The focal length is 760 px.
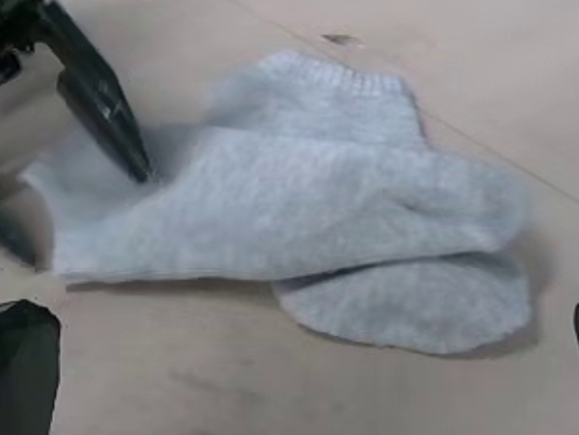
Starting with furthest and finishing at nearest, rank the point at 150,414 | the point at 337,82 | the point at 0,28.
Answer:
the point at 337,82, the point at 0,28, the point at 150,414

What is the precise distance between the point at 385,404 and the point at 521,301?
0.194ft

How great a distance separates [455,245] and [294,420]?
0.277 feet

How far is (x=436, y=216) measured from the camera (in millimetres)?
267

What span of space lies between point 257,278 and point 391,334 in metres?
0.047

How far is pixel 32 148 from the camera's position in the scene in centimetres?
30.4

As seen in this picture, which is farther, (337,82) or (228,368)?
(337,82)

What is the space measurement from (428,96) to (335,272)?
0.114m

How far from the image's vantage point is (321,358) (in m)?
0.231

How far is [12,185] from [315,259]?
0.401 ft

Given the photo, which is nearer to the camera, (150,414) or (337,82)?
(150,414)

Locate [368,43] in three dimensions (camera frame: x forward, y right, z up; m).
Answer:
(0.363, 0.036, 0.081)

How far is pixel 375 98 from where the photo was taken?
329 mm

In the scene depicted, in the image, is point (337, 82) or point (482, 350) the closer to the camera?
point (482, 350)

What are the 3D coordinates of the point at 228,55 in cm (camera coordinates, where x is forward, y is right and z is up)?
(35.6, -2.9, 7.5)

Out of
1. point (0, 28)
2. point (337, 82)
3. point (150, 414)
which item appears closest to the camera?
point (150, 414)

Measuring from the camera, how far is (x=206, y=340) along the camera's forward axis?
0.773ft

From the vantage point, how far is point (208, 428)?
8.44 inches

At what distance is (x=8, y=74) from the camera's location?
11.20 inches

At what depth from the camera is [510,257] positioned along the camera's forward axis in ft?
0.845

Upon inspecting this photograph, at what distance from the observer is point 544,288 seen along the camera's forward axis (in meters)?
0.250

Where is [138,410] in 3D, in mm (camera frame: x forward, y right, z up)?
(218, -44, -56)

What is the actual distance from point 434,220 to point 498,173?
0.109ft
